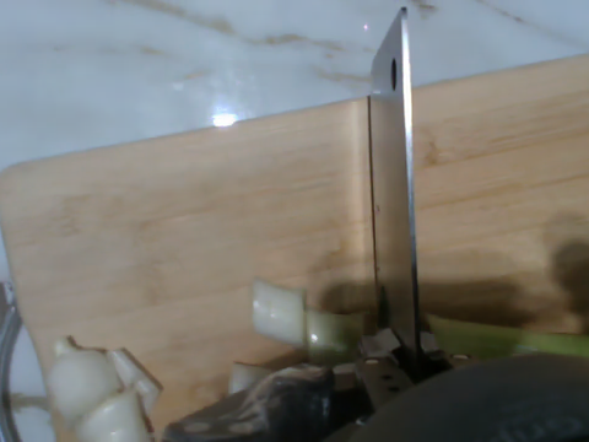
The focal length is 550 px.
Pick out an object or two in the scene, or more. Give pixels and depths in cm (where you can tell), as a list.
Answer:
- longer scallion stalk (311, 322): 25.6 cm
- knife blade (393, 184)

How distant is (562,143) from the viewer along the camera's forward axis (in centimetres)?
26.8

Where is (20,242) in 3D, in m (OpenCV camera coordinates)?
(-0.127, 0.010, 0.260)

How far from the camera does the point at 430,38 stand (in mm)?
285

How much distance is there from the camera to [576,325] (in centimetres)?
27.2

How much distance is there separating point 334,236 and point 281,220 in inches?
1.04

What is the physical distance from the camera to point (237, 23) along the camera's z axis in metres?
0.281

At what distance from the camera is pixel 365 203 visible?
0.873 feet

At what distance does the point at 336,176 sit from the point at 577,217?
0.119 m

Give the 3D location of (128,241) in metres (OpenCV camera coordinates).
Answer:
(-0.078, 0.010, 0.262)

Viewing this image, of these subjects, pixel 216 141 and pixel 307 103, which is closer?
pixel 216 141

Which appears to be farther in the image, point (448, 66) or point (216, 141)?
point (448, 66)

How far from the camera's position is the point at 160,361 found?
10.41 inches

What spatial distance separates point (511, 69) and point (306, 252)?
13.2cm

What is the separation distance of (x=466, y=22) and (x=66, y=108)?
0.207m

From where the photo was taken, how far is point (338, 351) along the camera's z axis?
25.4cm

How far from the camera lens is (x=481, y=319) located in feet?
0.886
